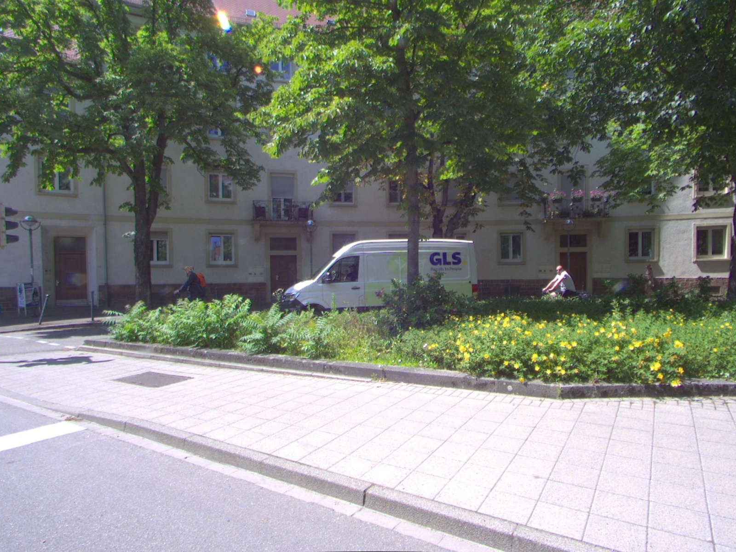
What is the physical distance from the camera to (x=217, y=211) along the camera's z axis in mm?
22551

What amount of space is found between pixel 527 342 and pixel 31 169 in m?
22.0

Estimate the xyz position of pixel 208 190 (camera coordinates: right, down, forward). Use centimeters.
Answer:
(-786, -406, 2240)

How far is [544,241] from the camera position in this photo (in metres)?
23.9

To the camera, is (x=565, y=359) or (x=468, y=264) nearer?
(x=565, y=359)

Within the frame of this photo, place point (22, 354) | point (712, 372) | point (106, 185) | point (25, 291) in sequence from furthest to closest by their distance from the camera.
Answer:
point (106, 185) > point (25, 291) > point (22, 354) > point (712, 372)

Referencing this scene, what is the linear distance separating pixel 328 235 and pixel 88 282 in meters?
11.4

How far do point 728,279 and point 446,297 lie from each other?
815 inches

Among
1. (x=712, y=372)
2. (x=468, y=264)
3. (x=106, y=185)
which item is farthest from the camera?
(x=106, y=185)

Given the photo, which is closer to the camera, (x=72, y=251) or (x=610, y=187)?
(x=610, y=187)

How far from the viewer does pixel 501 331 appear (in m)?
5.86

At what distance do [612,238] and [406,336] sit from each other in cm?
2017

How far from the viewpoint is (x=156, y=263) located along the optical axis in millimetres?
21701

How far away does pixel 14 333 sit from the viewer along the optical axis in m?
13.2

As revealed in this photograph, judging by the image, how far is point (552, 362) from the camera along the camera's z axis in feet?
16.5

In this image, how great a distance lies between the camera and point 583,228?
23.5 meters

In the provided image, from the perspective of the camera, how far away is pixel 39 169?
1954cm

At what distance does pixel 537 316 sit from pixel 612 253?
18.0 meters

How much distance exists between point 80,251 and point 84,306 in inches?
97.5

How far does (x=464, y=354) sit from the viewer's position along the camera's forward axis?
5704mm

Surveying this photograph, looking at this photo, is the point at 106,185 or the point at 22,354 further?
the point at 106,185

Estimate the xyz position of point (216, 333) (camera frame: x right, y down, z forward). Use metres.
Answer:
(-2.77, 1.01, 8.30)

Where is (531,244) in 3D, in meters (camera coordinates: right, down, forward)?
(8.73, -1.59, 23.95)
